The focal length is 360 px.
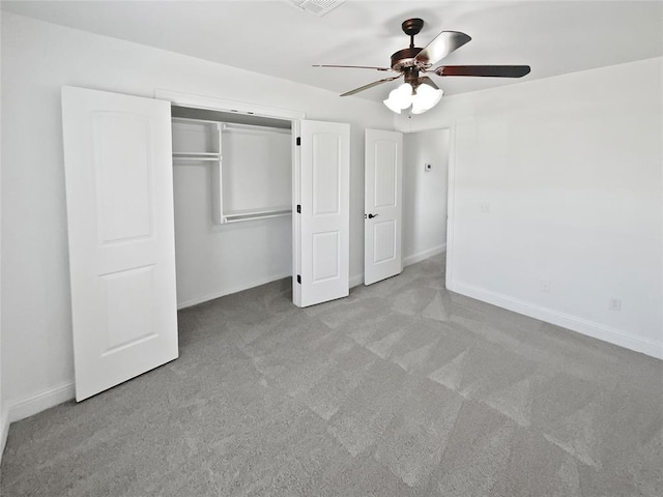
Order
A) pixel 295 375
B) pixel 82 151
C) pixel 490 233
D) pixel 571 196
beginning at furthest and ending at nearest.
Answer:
1. pixel 490 233
2. pixel 571 196
3. pixel 295 375
4. pixel 82 151

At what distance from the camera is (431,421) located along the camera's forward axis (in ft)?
7.08

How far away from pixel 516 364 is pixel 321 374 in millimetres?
1521

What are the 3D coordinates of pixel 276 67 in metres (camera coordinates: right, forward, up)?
(-0.48, 3.12, 1.57)

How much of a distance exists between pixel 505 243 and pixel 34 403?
14.0ft

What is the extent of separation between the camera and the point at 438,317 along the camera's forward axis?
370cm

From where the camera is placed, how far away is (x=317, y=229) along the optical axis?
3945 millimetres

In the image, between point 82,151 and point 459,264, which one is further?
point 459,264

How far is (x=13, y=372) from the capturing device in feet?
7.18

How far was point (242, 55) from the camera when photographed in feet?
9.21

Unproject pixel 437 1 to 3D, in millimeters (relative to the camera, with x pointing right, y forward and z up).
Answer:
(566, 1910, 1316)

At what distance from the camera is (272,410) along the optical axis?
226 cm

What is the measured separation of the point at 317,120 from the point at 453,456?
3.22m

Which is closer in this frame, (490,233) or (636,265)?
(636,265)

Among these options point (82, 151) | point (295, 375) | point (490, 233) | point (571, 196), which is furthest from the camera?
point (490, 233)

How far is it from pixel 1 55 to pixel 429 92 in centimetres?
247

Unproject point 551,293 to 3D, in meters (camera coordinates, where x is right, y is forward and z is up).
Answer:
(2.21, 3.61, -0.45)

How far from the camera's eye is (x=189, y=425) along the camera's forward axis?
2.12m

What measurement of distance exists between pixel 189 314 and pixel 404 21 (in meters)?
3.28

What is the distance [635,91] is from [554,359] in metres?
2.28

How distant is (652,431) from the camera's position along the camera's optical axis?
207 cm

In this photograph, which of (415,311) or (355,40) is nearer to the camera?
(355,40)

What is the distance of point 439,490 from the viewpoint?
1.70 metres
